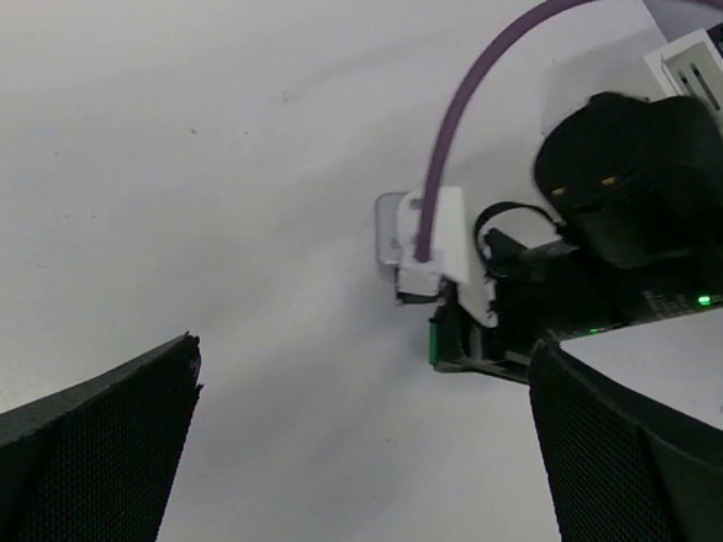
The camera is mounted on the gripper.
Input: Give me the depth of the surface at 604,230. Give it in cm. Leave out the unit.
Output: 23.0
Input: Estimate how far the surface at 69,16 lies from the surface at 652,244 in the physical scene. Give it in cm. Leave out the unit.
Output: 41.3
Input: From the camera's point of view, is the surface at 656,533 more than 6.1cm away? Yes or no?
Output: Yes.
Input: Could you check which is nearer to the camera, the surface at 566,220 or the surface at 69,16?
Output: surface at 566,220
